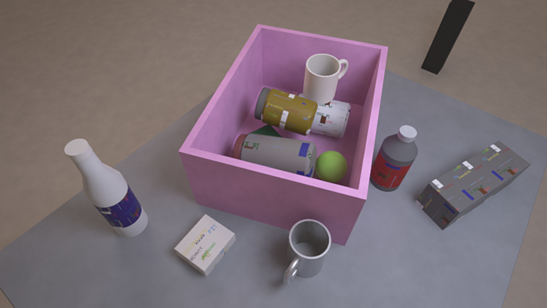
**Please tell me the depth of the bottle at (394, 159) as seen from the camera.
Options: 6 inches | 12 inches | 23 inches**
23 inches

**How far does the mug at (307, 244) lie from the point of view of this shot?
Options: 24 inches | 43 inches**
24 inches

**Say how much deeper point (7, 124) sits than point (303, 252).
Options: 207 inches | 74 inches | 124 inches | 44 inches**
44 inches

